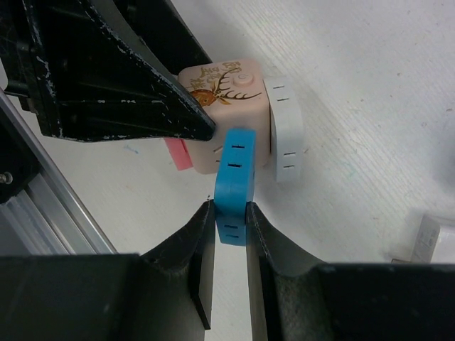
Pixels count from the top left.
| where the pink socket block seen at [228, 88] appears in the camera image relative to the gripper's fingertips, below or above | Above |
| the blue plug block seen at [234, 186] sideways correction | Right 0.2cm |
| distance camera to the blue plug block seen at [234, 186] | 13.7cm |
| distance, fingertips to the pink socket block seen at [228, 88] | 7.4cm |
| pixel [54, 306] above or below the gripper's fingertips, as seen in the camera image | Below |
